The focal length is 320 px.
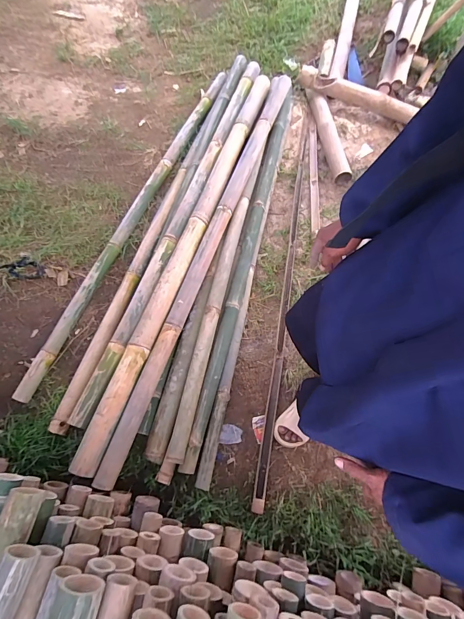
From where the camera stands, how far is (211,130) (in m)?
1.50

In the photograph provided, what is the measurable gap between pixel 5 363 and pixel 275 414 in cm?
93.6

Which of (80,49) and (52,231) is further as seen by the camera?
(80,49)

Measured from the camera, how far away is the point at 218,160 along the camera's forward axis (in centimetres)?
137.4

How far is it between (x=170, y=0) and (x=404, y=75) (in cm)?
154.1

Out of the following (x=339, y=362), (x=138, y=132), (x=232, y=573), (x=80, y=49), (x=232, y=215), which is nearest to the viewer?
(x=339, y=362)

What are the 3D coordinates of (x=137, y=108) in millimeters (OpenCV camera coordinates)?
(-478, -1015, 1638)

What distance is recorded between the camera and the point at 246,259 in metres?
1.27

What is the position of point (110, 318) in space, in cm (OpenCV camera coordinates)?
(-42.7, 3.0, 114.0)

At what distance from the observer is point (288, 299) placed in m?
1.34

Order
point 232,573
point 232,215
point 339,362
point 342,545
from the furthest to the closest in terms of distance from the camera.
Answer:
point 232,215, point 342,545, point 232,573, point 339,362

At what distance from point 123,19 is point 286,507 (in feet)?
8.85

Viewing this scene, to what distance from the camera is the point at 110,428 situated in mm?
949

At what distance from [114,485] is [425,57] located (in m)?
2.54

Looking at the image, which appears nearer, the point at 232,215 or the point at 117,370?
the point at 117,370

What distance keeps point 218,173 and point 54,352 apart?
0.94 meters

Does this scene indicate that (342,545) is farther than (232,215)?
No

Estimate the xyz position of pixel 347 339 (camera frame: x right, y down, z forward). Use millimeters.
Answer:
(155, 41, 431)

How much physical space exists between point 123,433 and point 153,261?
585mm

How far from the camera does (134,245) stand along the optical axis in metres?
1.35

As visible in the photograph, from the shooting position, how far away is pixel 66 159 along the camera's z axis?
148.4 centimetres

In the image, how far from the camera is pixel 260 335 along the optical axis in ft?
4.17

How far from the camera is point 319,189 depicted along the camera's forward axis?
1.57 meters
